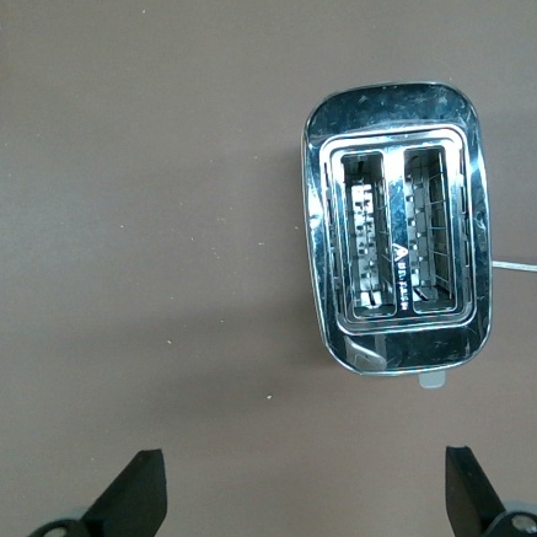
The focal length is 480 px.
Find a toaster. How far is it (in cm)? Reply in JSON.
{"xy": [398, 226], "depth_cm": 40.2}
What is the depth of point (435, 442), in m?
0.611
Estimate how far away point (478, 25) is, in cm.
54.8
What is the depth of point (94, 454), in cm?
62.4
